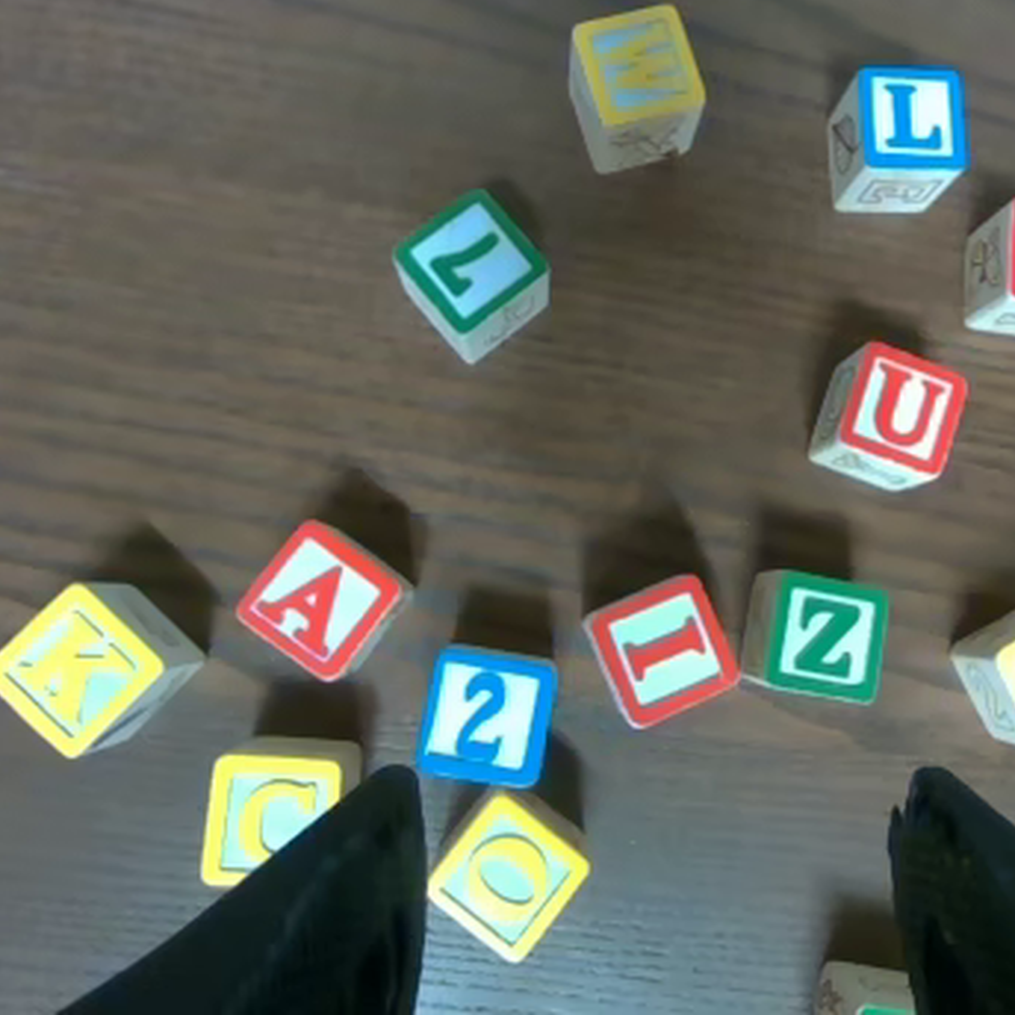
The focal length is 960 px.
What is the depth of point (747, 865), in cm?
26.6
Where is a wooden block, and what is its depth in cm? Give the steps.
Position in the image: (511, 868)
Opposite edges: (459, 832), (563, 910)
Apparent size = √((563 − 459)² + (910 − 832)²) = 130 px
Real size ≈ 3.1 cm
Depth = focal length × real size ÷ apparent size = 960 × 3.1 ÷ 130 = 22.9 cm
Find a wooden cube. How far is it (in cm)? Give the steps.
Position in the image: (635, 89)
Opposite edges: (616, 16), (655, 162)
Apparent size = √((655 − 616)² + (162 − 16)²) = 151 px
Real size ≈ 4.0 cm
Depth = focal length × real size ÷ apparent size = 960 × 4.0 ÷ 151 = 25.4 cm
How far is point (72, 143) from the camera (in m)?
0.267
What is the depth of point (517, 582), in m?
0.267
